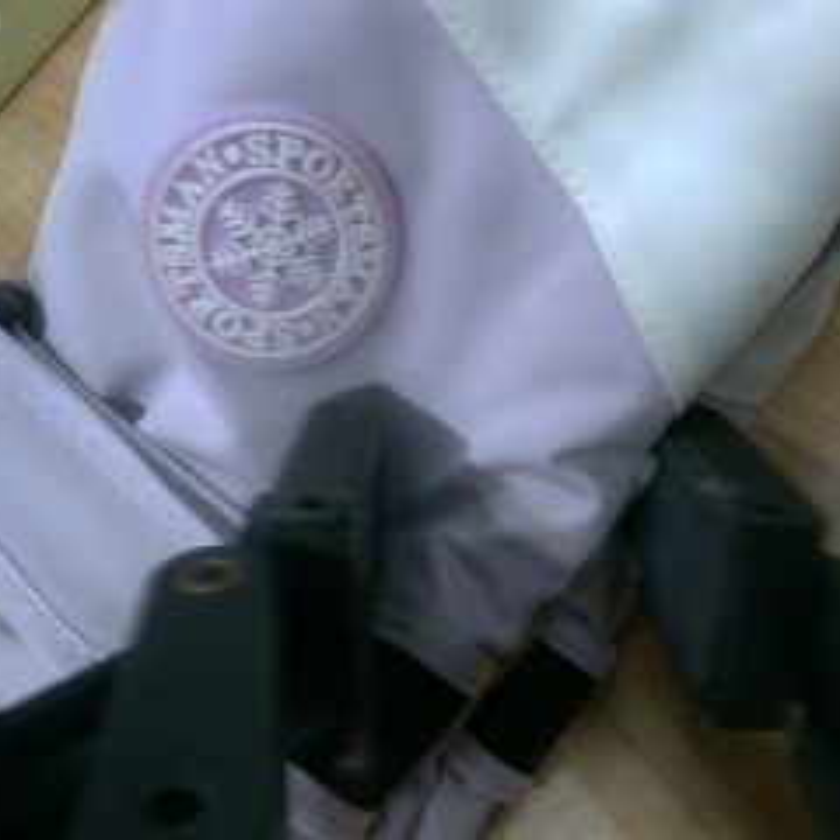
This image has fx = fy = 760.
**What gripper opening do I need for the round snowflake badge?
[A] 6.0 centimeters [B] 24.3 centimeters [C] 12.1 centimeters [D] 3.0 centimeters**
D

